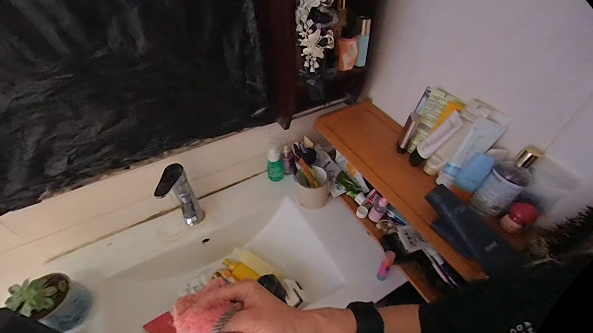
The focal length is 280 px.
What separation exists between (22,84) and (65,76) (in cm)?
5.7

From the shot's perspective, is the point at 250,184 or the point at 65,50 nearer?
the point at 65,50

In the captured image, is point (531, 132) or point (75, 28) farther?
point (531, 132)

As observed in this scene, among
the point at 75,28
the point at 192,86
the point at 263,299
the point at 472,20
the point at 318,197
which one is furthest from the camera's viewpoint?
the point at 318,197

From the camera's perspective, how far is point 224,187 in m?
0.802

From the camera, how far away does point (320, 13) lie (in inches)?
18.02

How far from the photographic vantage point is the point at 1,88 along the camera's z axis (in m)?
0.418

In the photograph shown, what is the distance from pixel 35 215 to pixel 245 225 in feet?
1.669

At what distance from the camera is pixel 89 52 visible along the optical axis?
447 mm

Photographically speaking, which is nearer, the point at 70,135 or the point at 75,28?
the point at 75,28

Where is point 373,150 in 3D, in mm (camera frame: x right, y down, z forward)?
(179, -38, 644)

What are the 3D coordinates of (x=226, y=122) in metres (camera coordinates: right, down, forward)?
(-0.165, -0.103, 0.650)

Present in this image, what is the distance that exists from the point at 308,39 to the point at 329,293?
0.521m

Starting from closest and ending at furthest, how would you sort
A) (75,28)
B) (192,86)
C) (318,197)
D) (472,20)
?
1. (75,28)
2. (472,20)
3. (192,86)
4. (318,197)

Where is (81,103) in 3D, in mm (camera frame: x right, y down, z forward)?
(-381, -112, 487)

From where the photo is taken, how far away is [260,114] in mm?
669

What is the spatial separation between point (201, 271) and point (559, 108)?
808 millimetres

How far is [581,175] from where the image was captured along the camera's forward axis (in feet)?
1.376

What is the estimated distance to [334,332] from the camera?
32.3 centimetres

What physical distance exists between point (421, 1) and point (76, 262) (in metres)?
0.953

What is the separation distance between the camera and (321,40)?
1.629 feet

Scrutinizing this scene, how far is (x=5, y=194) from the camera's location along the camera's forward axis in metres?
0.501

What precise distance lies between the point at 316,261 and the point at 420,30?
1.869ft
